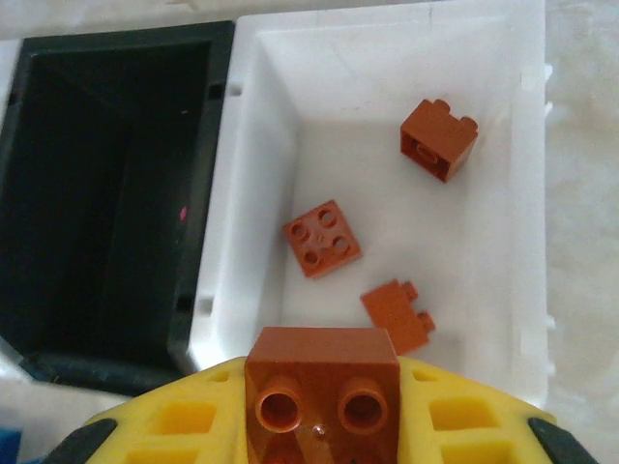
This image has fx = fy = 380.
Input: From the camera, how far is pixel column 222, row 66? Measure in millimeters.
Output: 162 mm
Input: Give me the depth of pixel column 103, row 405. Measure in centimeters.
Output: 23.4 cm
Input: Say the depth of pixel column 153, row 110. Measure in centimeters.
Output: 24.0 cm
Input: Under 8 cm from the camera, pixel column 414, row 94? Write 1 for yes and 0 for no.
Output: 0
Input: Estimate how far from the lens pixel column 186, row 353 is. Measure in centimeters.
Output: 14.6 cm
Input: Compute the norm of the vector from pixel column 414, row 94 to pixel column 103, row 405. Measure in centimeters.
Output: 25.7 cm
